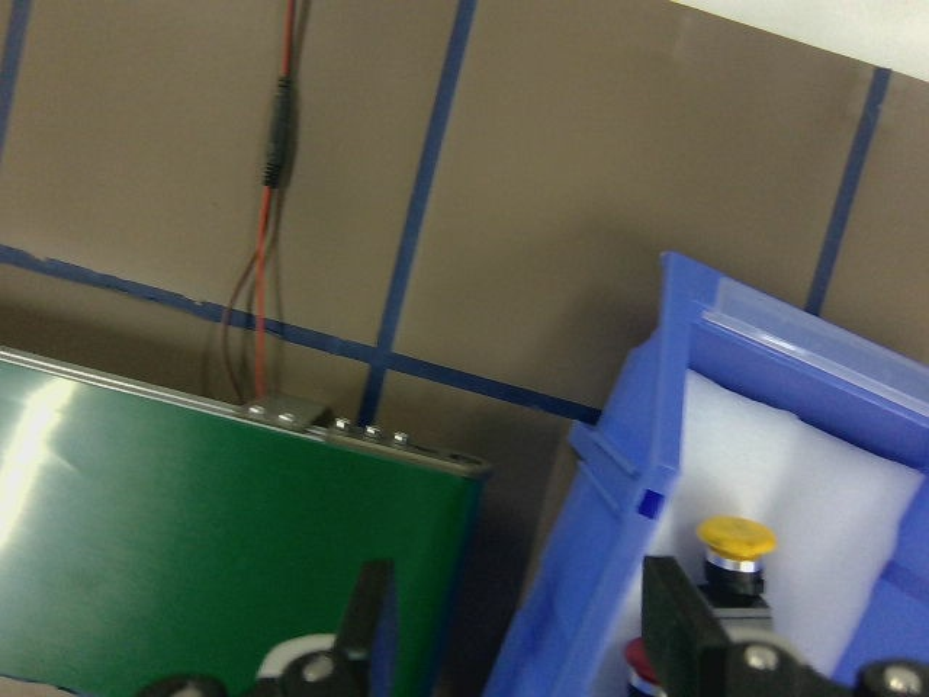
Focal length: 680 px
The yellow button: left or right of the hand?
A: left
B: right
=> B
Looking at this frame, how far are the fingertips from the foam liner @ (839, 490)?
A: 18 cm
B: 29 cm
=> B
How much more forward travel do the fingers need to be level with the yellow button?
A: 38 cm
B: 56 cm
C: 26 cm
D: 18 cm
=> D
